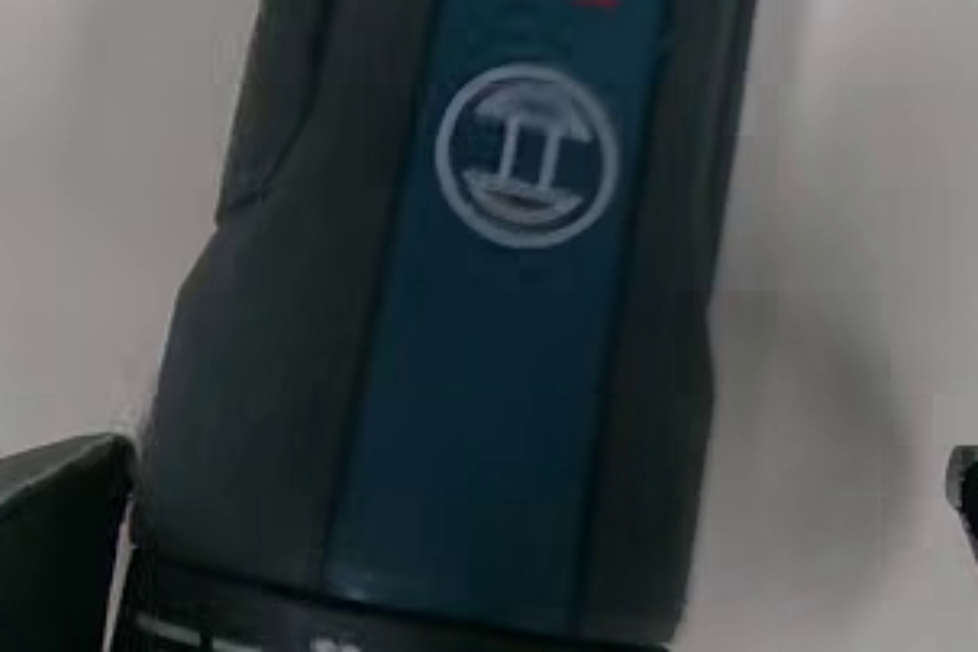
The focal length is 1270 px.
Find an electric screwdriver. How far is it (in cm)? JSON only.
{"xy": [414, 521], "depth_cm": 7.8}
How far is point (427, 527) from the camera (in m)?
0.078
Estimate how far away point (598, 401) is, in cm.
8.1
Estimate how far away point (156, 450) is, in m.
0.086
